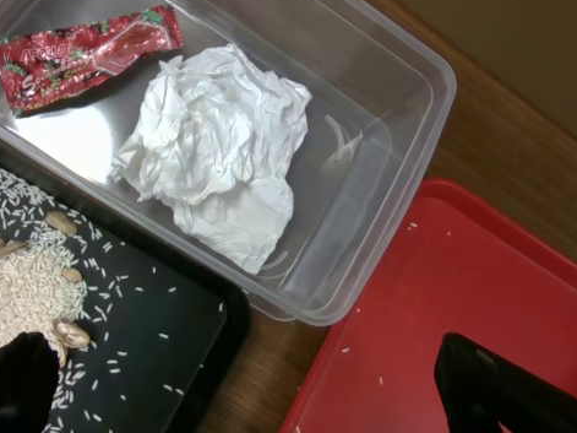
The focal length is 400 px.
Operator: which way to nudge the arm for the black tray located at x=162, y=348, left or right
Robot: left
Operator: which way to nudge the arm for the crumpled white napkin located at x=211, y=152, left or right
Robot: left
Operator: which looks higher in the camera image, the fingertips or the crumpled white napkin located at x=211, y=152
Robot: the crumpled white napkin located at x=211, y=152
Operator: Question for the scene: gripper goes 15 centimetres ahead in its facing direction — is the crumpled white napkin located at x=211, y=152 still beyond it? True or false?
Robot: true
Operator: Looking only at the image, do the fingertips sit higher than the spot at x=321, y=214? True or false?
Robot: false
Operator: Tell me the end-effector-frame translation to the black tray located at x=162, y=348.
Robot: 6.0 centimetres to the left, 14.0 centimetres down, 14.2 centimetres forward
